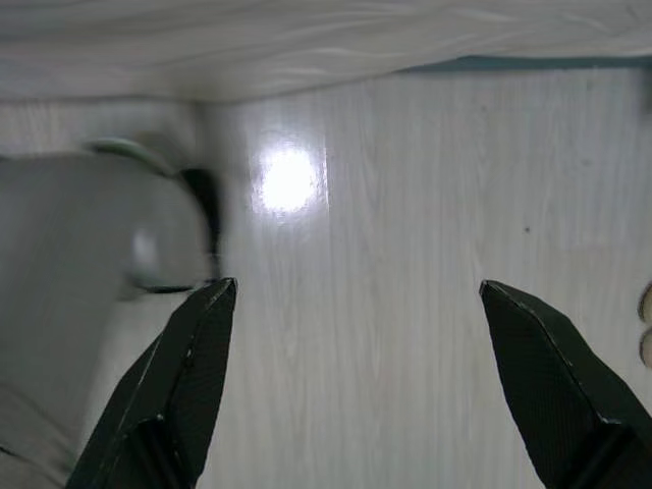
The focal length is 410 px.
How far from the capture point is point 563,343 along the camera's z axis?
0.260 ft

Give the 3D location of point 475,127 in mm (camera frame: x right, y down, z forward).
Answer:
(225, -166, 615)

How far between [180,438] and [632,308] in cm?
85.1

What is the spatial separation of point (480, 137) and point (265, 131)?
31.9cm

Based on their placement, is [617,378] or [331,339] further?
[331,339]

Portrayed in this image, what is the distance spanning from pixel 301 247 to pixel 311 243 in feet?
0.053

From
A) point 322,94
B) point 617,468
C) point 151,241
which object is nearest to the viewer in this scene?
point 617,468

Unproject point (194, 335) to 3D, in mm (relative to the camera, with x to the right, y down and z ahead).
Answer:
(-25, 19, 81)

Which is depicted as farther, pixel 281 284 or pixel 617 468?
pixel 281 284

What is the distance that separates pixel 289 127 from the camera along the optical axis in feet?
1.907

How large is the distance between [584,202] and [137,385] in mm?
745

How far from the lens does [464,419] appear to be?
2.379 feet

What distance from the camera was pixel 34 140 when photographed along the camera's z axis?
1.538ft

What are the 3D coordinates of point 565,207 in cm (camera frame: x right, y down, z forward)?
(38.6, -5.2, 65.7)

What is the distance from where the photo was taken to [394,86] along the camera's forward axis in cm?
58.6

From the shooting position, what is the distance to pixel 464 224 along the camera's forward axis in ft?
2.114

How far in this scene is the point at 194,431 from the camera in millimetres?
77

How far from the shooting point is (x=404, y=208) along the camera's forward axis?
630mm

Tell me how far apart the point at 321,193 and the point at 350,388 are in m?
0.329

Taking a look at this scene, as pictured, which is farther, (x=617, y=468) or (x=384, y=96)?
(x=384, y=96)

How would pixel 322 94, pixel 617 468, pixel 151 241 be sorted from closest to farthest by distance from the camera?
1. pixel 617 468
2. pixel 151 241
3. pixel 322 94

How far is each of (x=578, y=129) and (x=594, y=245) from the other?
0.622 ft

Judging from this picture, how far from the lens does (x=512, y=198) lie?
0.644m
